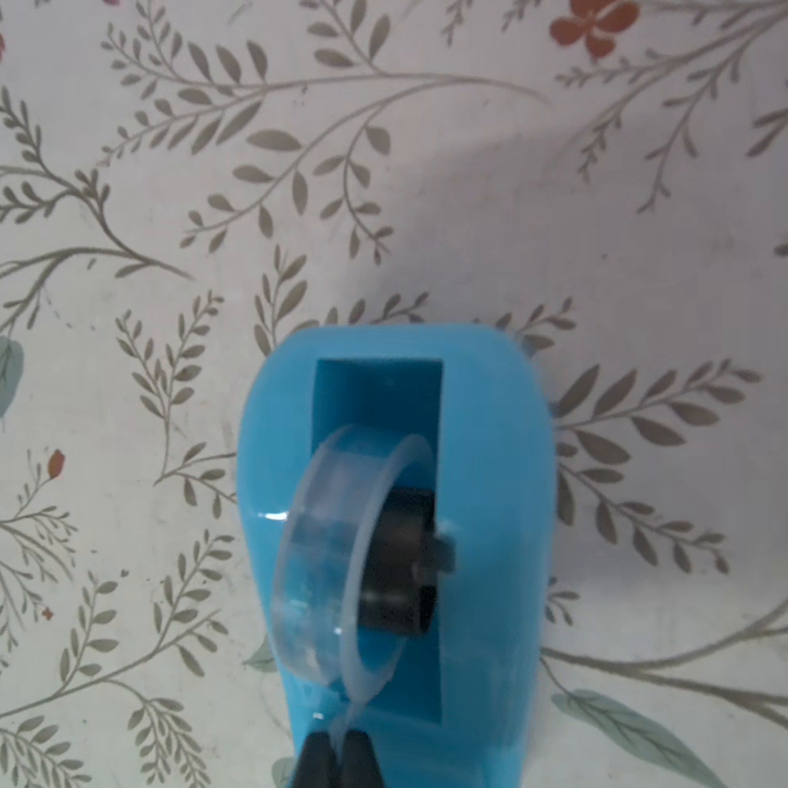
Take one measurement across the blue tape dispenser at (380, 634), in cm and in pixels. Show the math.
Actual size ≈ 4.6 cm
Opposite edges: (268, 635), (539, 634)
Size in the image = √((539 - 268)² + (635 - 634)²) = 271 px
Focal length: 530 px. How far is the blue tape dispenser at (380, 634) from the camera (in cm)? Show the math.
Distance = focal length × actual size / size in the image = 530 × 4.6 / 271 = 9.0 cm
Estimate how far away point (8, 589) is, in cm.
17.3
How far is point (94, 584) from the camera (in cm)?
16.1
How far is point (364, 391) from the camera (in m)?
0.093
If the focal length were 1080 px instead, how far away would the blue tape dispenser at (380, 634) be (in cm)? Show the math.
Distance = focal length × actual size / size in the image = 1080 × 4.6 / 271 = 18.3 cm
